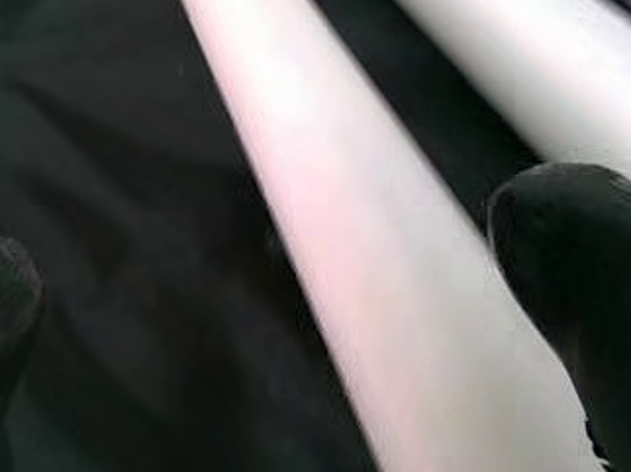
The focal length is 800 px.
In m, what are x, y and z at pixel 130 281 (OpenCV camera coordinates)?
(-0.048, 0.011, 0.201)

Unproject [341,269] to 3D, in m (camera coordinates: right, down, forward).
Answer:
(0.005, 0.006, 0.153)

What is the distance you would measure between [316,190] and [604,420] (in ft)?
0.291

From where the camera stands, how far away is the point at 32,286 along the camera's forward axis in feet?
0.303

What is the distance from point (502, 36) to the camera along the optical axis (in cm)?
19.8

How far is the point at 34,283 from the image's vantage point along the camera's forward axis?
0.093 metres

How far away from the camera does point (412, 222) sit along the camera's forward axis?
0.514ft

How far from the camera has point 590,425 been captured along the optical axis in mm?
99

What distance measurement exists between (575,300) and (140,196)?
6.06 inches

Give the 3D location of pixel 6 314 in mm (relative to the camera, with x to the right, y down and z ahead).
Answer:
(-34, 9, 84)

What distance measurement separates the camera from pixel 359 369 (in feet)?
0.469

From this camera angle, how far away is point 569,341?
92 millimetres

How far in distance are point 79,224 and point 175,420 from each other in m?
0.068

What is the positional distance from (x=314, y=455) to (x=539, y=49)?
10.6cm

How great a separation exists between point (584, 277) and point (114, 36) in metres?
0.219

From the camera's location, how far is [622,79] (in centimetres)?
18.3

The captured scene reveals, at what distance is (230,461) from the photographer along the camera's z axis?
0.559 ft

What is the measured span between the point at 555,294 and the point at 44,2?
0.812 feet
